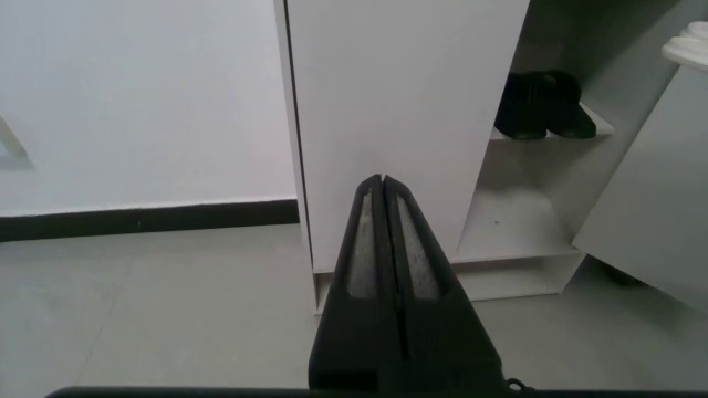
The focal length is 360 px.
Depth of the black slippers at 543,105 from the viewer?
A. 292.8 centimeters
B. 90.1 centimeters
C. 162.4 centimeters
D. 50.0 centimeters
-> D
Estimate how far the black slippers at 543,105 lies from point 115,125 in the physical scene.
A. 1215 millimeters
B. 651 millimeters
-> B
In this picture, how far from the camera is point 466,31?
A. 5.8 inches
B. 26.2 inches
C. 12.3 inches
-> C
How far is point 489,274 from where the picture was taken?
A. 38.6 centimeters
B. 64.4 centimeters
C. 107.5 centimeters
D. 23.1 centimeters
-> B
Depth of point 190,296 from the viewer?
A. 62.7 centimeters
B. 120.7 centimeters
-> A
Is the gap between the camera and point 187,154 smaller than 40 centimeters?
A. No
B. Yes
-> A
